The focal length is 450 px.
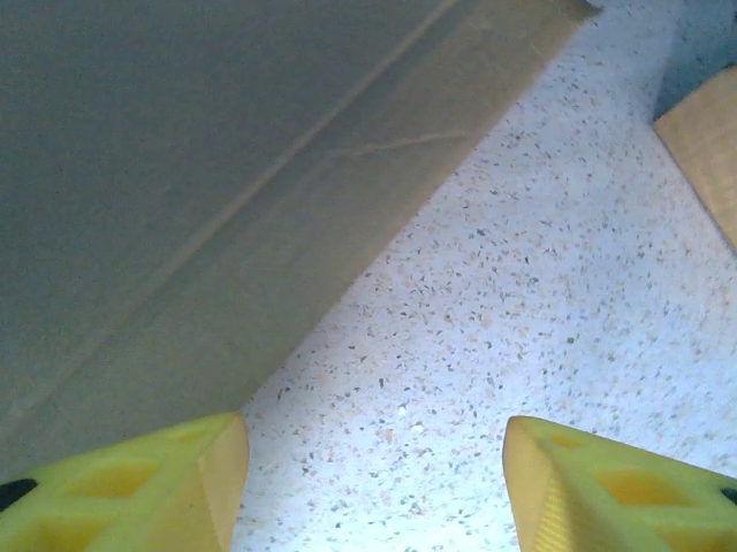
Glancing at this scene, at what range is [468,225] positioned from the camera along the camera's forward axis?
24.4 cm

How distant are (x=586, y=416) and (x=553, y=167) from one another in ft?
0.461

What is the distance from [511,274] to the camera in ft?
0.790

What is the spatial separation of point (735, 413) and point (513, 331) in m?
0.131

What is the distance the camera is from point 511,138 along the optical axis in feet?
0.863

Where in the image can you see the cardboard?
(206, 173)

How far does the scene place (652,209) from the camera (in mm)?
266

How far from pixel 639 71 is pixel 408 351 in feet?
0.803

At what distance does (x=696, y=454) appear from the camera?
23.0cm

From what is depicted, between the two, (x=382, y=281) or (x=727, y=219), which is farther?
(x=727, y=219)

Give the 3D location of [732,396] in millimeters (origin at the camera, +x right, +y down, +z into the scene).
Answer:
(199, 66, 242)

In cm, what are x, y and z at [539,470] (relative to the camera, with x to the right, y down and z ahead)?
(2.9, 3.3, 7.5)

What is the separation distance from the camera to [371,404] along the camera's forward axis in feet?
0.697

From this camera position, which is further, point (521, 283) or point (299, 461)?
point (521, 283)

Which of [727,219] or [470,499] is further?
[727,219]

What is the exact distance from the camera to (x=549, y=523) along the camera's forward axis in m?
0.071

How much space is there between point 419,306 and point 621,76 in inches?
8.26

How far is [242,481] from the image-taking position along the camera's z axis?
0.093 metres
